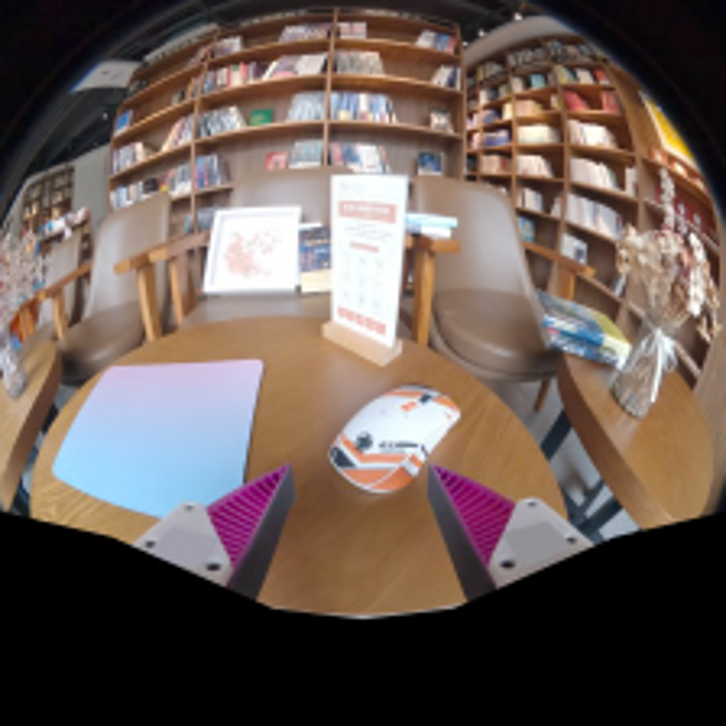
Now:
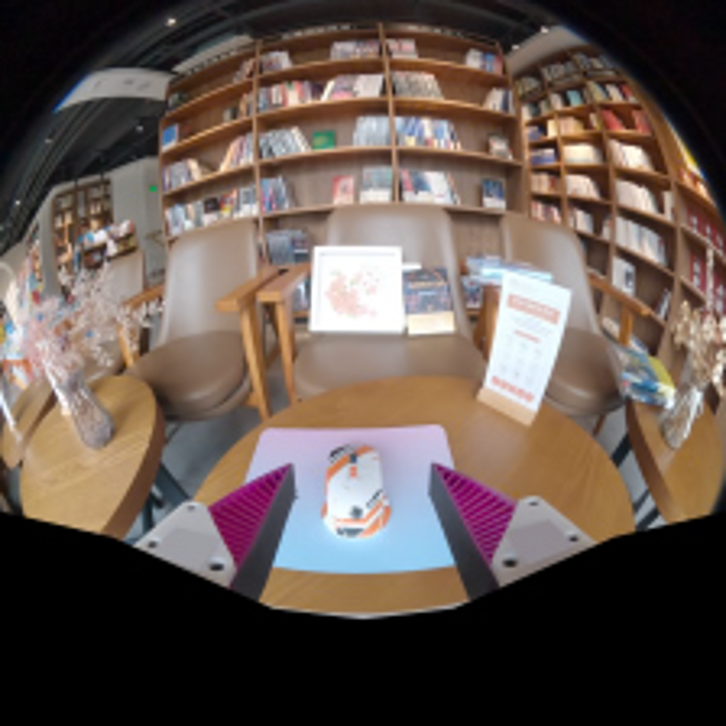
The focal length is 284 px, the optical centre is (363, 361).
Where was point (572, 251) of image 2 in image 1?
[501, 212]
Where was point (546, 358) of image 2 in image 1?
[389, 270]
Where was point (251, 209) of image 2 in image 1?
[184, 186]
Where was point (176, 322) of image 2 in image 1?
[100, 296]
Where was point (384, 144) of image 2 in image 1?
[317, 118]
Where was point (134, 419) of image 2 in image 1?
[39, 373]
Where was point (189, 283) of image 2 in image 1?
[112, 257]
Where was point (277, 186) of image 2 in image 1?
[210, 163]
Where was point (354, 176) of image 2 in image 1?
[287, 151]
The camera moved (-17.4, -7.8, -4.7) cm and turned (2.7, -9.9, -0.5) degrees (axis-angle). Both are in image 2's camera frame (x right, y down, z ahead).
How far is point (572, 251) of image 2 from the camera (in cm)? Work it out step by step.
Same point in image 1: (501, 212)
Lens distortion: too large to triangulate
Depth ≈ 84.1 cm
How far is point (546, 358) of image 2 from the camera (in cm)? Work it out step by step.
Same point in image 1: (389, 270)
Lens distortion: too large to triangulate
Depth ≈ 33.4 cm
